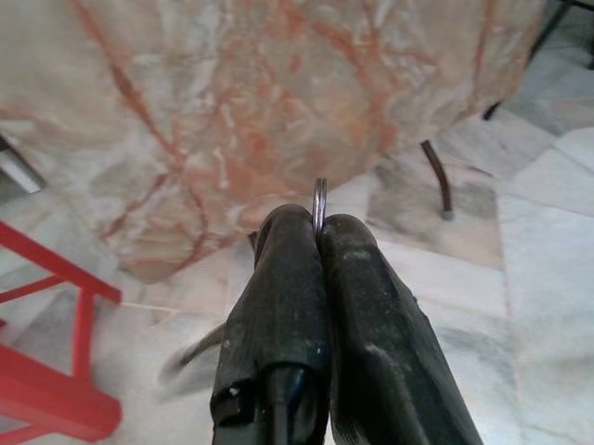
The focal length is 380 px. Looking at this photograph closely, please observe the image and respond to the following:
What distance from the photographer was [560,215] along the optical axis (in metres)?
0.882

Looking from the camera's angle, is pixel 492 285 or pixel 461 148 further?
pixel 461 148

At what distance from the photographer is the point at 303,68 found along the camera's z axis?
52.8 centimetres

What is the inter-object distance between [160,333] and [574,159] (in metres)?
1.121

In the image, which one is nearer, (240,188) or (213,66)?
(213,66)

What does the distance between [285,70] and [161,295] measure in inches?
25.48

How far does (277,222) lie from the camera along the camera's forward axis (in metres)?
0.086

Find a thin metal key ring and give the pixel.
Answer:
(320, 198)

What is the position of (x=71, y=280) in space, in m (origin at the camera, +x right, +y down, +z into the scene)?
(-0.473, 0.132, 0.793)

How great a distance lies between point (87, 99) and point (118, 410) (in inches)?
24.77

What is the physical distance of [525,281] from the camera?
805mm

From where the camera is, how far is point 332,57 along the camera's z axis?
54.1 cm

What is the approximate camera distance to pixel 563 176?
945 millimetres

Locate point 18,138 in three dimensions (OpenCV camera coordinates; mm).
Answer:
(-305, -88, 412)

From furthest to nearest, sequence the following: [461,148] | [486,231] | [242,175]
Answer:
[461,148] → [486,231] → [242,175]

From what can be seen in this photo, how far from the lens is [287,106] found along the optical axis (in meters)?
0.554

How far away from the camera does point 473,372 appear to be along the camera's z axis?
712 millimetres

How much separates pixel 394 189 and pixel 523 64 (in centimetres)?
39.6
